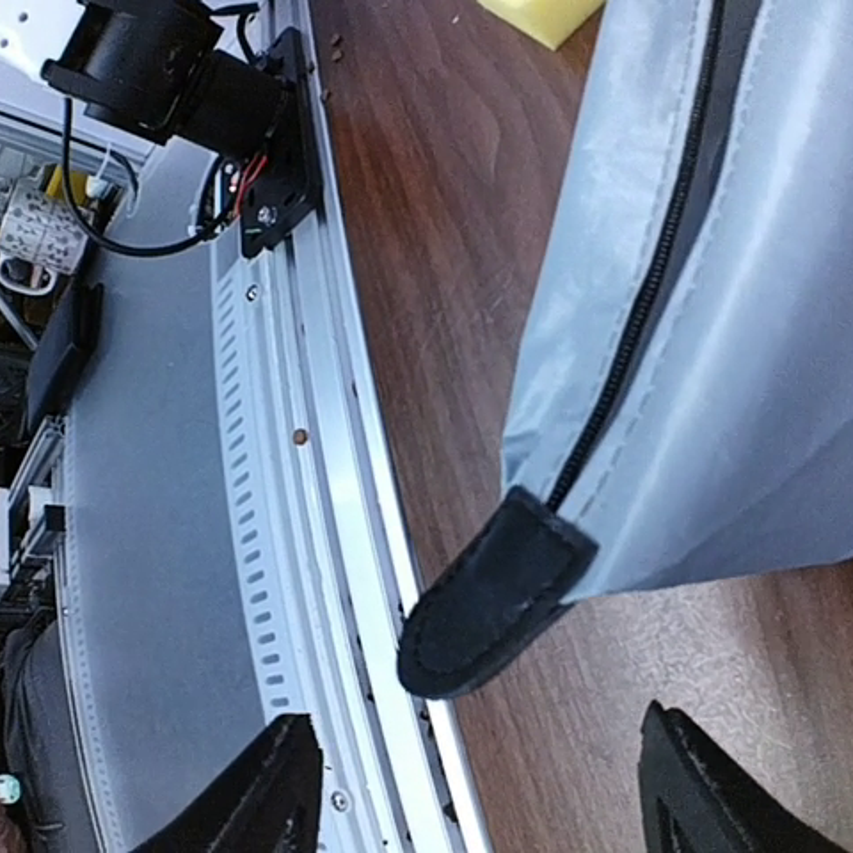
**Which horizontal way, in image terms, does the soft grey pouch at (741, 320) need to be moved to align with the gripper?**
left

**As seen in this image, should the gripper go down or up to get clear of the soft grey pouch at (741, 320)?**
down

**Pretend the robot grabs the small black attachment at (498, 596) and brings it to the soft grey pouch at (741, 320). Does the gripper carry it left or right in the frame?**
right

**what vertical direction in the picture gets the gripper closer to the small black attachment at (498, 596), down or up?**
up

